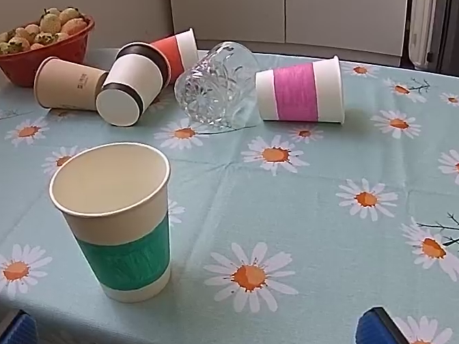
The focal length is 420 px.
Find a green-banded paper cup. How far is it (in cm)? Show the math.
Location: (109, 190)
Edges: (109, 144), (109, 296)
Size in the image = 296 - 144 = 152 px
True size ~ 10.4 cm
Depth = focal length * true size / size in the image = 420 * 10.4 / 152 = 28.7 cm
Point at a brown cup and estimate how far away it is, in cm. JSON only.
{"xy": [63, 85], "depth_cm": 48.8}
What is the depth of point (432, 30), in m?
1.172
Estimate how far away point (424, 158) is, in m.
0.381
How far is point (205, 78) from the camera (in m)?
0.433
